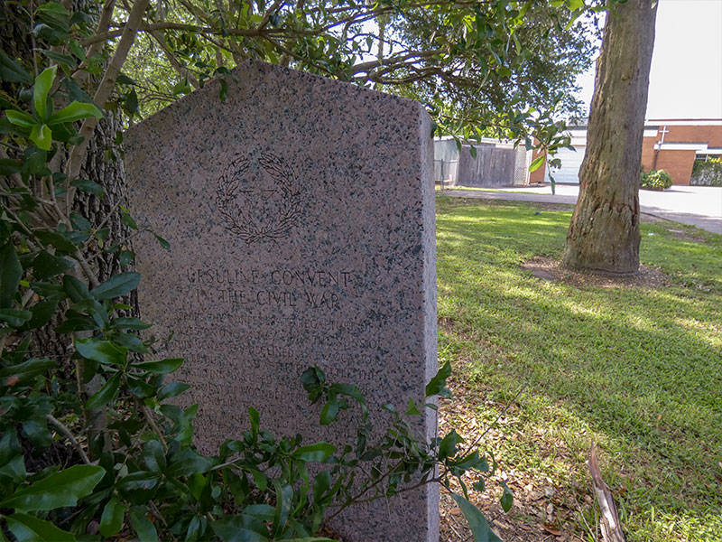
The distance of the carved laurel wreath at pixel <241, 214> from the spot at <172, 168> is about 21 centimetres.
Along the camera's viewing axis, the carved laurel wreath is 118 centimetres out.
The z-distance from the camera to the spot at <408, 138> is 101 centimetres.
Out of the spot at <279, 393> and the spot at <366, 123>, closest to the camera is the spot at <366, 123>.
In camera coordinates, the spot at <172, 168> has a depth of 122 centimetres.
